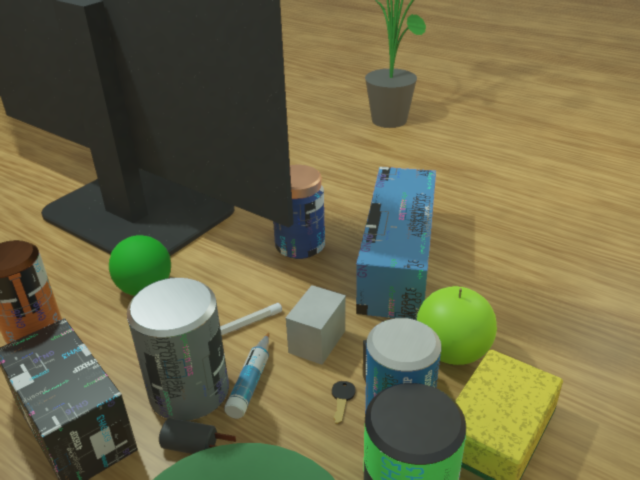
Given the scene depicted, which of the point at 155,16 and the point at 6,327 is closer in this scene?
the point at 6,327

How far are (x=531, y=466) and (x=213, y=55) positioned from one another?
468mm

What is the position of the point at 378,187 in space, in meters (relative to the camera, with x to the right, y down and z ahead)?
(0.070, -0.062, 0.768)

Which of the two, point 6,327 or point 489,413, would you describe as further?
point 6,327

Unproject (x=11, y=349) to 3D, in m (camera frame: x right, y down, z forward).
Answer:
(-0.265, 0.094, 0.554)

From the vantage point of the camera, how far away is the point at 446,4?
64.73 inches

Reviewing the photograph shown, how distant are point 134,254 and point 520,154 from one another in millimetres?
593

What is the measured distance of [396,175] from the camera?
0.790 m

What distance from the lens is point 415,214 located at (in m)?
0.717

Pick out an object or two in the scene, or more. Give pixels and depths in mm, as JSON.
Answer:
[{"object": "box", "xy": [396, 244], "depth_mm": 671}, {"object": "monitor", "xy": [155, 110], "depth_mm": 726}]

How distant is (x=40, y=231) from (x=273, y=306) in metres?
0.354

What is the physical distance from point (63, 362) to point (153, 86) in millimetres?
320

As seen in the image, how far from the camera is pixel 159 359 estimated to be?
0.526 m

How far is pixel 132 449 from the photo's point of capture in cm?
54.5

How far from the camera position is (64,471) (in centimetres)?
50.7

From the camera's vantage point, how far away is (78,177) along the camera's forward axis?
0.948m

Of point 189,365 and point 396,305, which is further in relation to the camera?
point 396,305

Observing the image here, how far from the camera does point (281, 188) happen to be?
2.171 feet
